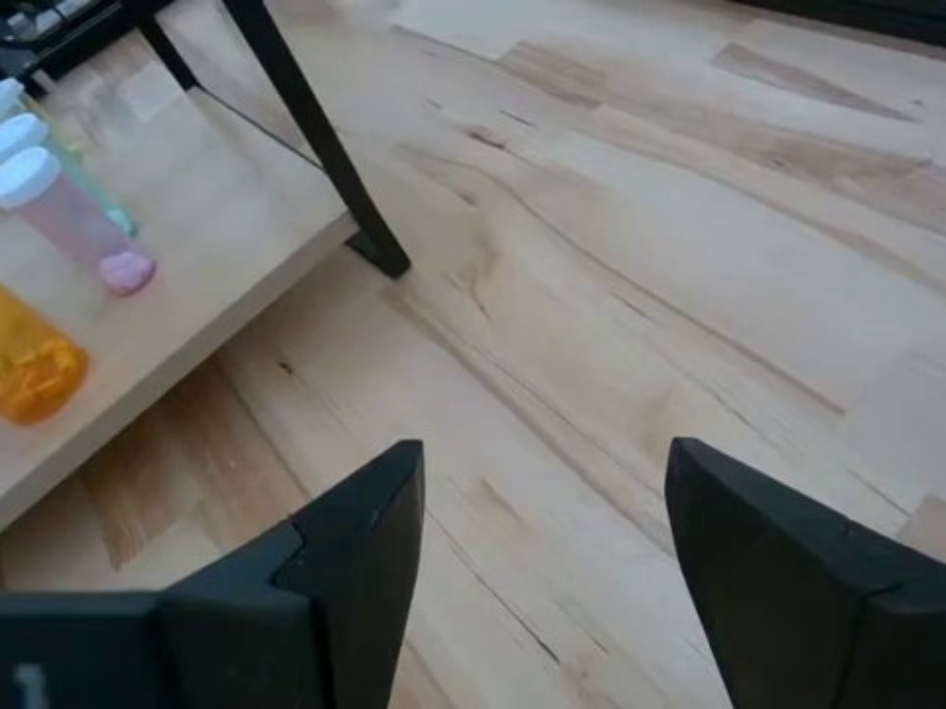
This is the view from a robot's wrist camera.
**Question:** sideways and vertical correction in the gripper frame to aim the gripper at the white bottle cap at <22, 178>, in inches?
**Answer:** left: 7.1; up: 1.4

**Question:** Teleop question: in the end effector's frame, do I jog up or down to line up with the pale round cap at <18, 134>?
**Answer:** up

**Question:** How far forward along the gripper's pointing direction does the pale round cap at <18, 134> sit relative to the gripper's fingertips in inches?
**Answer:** 7.0

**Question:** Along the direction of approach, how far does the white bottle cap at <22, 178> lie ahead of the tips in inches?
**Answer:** 5.8

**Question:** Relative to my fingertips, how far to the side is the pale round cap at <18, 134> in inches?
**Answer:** left: 7.9

